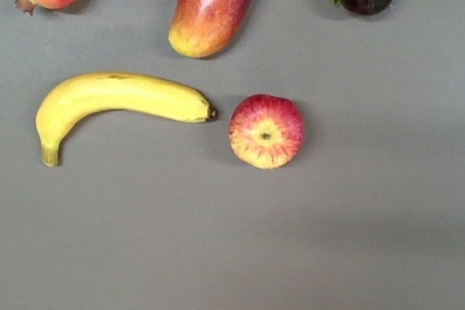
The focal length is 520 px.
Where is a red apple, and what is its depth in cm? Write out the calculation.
Pixel: (267, 125)
Edge pixels: (229, 131), (303, 131)
Size in pixels = 303 − 229 = 74 px
True size ≈ 7.2 cm
Distance = focal length × true size / size in pixels = 520 × 7.2 / 74 = 50.6 cm
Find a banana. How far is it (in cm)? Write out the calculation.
Pixel: (87, 93)
Edge pixels: (37, 129), (185, 85)
Size in pixels = √((185 − 37)² + (129 − 85)²) = 154 px
True size ≈ 16.1 cm
Distance = focal length × true size / size in pixels = 520 × 16.1 / 154 = 54.4 cm
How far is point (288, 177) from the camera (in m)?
0.569
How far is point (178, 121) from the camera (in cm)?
55.6
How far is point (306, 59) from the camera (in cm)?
53.7
